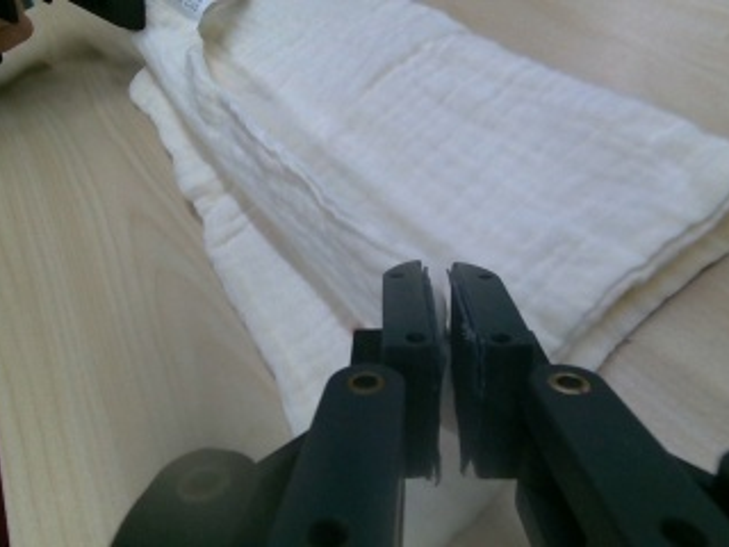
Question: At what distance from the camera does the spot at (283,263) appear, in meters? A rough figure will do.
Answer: Roughly 0.17 m from the viewpoint.

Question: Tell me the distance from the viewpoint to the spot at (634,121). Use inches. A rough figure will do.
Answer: Estimated at 6 in.

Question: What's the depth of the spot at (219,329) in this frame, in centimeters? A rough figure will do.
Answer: That's 16 cm.

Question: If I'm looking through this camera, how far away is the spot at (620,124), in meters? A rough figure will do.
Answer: Roughly 0.14 m.

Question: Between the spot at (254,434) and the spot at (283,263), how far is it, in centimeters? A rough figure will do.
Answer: Just about 6 cm.

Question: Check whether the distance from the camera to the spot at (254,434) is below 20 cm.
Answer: Yes.

